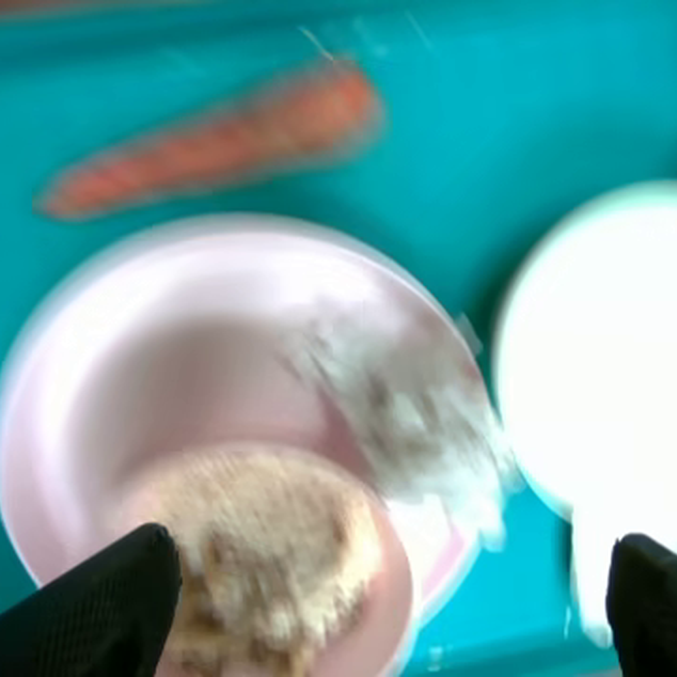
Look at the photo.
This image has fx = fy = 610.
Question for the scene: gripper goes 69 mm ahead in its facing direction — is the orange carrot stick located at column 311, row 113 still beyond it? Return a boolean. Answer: True
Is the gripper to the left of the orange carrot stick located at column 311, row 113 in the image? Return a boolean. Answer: False
